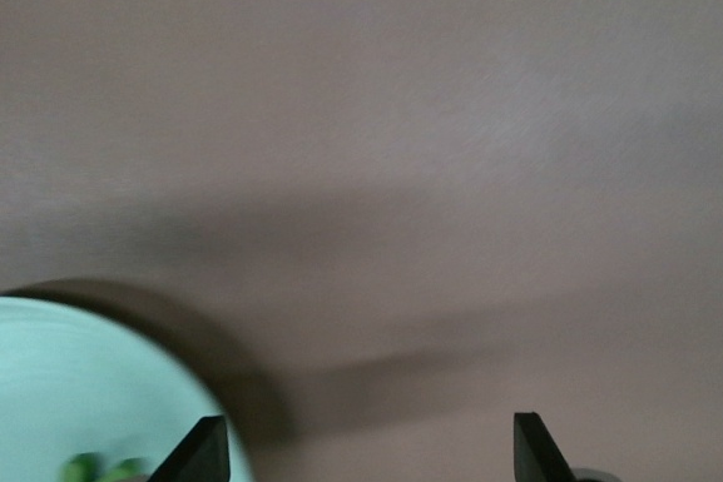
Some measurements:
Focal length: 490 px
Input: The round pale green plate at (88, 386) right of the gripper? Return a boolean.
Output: False
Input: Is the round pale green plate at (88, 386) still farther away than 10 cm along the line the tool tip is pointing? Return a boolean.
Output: False
